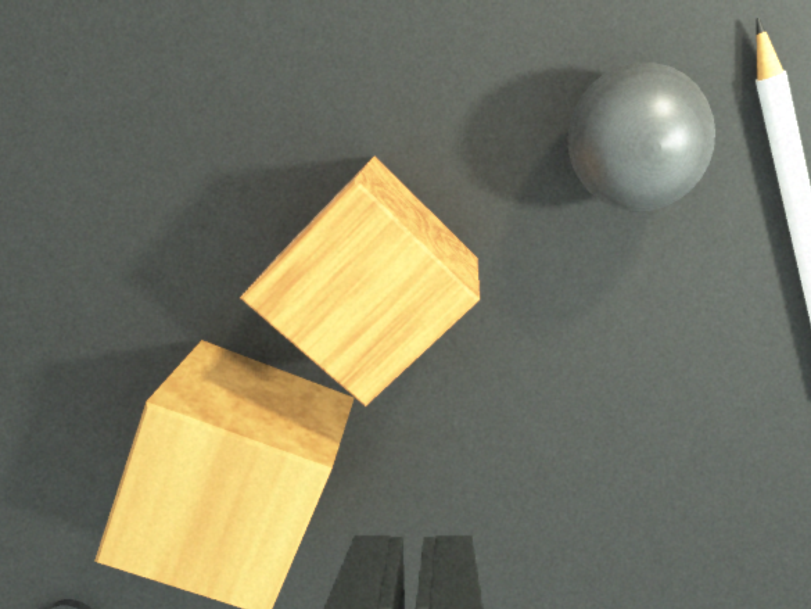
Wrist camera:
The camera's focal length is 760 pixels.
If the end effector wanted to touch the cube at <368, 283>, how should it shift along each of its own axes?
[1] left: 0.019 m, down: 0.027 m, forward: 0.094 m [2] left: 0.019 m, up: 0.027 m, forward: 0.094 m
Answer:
[2] left: 0.019 m, up: 0.027 m, forward: 0.094 m
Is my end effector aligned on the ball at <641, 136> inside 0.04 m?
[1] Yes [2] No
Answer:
[2] No
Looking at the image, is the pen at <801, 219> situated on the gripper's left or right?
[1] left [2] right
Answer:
[2] right
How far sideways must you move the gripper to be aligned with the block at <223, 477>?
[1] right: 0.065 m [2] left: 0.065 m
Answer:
[2] left: 0.065 m
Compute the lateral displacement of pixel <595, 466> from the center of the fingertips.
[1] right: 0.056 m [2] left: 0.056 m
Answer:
[1] right: 0.056 m
